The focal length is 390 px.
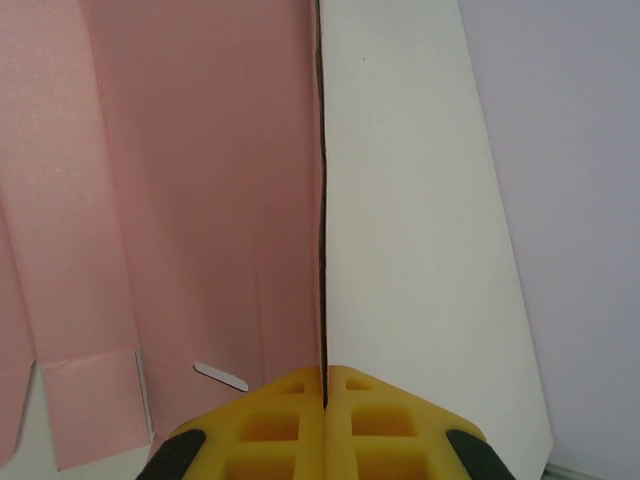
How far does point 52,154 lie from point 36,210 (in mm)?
25

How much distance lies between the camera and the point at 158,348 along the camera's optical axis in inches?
7.03

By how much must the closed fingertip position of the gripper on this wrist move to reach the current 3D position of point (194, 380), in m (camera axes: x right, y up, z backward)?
(-0.058, -0.027, -0.079)

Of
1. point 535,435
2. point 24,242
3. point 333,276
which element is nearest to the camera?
point 24,242

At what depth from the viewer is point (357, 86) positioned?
0.315 meters

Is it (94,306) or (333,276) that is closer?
(94,306)

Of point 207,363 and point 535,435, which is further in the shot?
point 535,435

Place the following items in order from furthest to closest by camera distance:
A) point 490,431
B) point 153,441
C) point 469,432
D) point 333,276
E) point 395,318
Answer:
point 490,431 > point 395,318 > point 333,276 > point 153,441 > point 469,432

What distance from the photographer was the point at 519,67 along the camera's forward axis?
0.437 metres

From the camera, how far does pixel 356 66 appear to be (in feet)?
1.037

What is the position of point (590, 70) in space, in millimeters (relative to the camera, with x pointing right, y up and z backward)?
(275, 173, -396)

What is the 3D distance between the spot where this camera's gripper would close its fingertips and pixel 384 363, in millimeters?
232

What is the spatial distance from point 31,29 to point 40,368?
0.140m

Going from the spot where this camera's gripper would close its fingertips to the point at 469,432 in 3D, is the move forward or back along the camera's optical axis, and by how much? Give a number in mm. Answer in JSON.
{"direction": "back", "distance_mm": 31}

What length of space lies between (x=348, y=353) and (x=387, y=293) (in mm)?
64

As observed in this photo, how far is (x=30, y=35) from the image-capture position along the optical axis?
6.38 inches

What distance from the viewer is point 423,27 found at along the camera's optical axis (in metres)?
0.395

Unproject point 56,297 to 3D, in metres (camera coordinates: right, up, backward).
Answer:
(-0.110, -0.024, -0.160)

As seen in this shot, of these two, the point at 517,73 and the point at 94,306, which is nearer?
the point at 94,306

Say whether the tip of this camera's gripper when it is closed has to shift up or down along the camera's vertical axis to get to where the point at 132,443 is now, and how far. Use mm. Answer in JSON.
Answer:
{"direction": "down", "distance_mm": 57}

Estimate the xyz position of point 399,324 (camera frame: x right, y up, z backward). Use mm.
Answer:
(65, -72, -329)

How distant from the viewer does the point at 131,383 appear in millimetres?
177

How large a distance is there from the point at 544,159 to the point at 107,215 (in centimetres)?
45.9

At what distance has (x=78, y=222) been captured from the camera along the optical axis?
0.549ft

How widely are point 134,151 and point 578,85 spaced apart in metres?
0.440

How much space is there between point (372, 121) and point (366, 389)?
0.280m

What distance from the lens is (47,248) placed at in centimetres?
15.9
